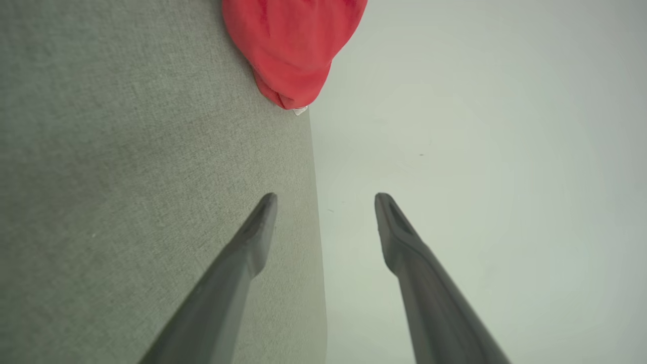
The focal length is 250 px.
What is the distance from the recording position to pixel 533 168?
0.533 meters

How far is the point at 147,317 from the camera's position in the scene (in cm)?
12.2

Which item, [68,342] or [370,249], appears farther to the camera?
[370,249]

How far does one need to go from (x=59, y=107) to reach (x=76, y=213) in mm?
40

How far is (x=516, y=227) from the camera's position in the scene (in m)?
0.605

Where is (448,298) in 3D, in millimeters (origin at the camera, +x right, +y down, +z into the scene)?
(31, 31, 60)

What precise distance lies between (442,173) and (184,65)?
58.3 centimetres

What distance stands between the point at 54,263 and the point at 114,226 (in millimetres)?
23

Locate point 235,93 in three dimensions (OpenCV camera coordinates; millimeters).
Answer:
(-60, -56, 172)

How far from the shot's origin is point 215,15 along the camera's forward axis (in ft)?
0.485

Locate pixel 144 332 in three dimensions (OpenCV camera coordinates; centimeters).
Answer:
(-9.0, 8.2, 12.1)

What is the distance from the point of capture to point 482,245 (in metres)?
0.649

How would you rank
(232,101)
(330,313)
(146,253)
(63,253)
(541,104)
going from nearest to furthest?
(63,253) → (146,253) → (232,101) → (541,104) → (330,313)

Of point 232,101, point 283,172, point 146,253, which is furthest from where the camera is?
point 283,172

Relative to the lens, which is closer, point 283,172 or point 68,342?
point 68,342

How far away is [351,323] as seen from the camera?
0.914 meters

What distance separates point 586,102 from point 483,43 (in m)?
0.237

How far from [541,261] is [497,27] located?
23.79 inches

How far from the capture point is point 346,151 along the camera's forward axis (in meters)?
0.610

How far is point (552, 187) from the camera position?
0.542m

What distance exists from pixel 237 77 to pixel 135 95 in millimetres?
77

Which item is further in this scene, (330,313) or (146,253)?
(330,313)

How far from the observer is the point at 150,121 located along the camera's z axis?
11.5 cm
